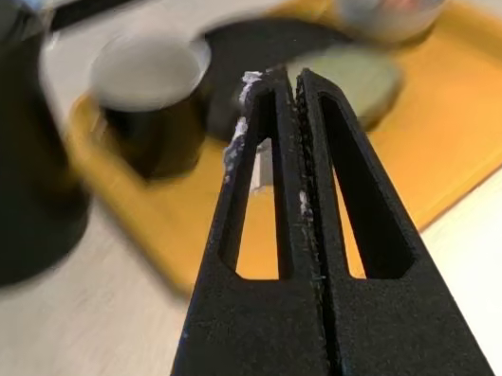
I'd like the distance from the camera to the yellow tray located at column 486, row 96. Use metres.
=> 0.590 m
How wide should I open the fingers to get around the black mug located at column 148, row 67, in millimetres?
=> 85 mm
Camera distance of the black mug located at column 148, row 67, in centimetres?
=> 50.6 cm
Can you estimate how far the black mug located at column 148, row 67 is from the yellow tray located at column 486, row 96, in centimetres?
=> 32.6 cm
